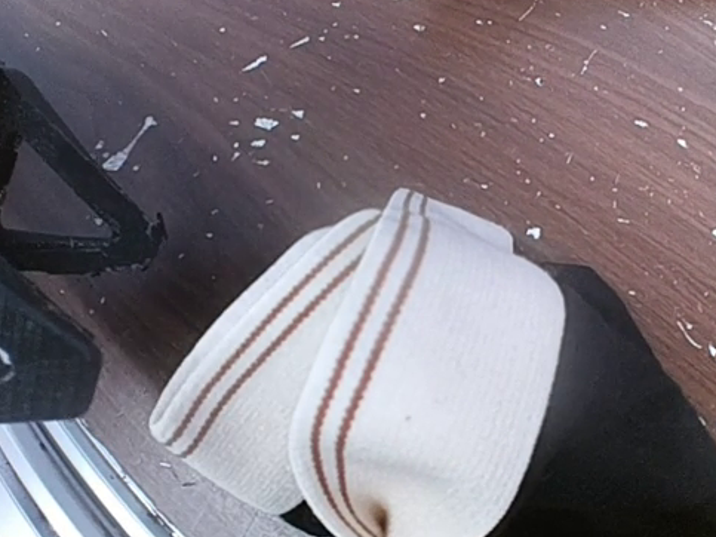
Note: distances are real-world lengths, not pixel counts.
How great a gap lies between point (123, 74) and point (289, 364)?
21.3 cm

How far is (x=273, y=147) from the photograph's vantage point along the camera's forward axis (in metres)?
0.194

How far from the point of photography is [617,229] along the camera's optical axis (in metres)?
0.160

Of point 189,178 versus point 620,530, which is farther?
point 189,178

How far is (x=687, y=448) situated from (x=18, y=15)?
46.2 cm

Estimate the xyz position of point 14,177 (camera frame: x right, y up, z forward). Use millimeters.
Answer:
(-179, 48, 218)

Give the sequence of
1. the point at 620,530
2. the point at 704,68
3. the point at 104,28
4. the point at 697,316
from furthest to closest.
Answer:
the point at 104,28 > the point at 704,68 > the point at 697,316 > the point at 620,530

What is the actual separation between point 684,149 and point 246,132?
177 millimetres

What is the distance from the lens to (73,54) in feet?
0.810

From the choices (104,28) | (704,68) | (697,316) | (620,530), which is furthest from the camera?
(104,28)

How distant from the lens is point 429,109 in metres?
0.189

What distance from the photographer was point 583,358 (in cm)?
14.4

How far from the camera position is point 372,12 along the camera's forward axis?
0.215m

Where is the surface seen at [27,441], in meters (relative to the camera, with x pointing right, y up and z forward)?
(-0.135, -0.068, 0.165)

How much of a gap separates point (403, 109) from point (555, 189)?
0.066m

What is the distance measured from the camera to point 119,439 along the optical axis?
0.525 ft

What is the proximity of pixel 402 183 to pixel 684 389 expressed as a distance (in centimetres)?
12.1

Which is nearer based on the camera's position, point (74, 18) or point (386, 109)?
point (386, 109)

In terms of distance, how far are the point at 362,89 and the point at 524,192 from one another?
0.078 m

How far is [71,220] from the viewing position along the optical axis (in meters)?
0.199

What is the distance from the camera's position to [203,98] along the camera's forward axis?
0.691ft

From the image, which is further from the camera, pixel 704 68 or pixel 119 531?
pixel 704 68

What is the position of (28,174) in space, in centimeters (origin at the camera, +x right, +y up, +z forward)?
(-16.7, 4.9, 21.6)
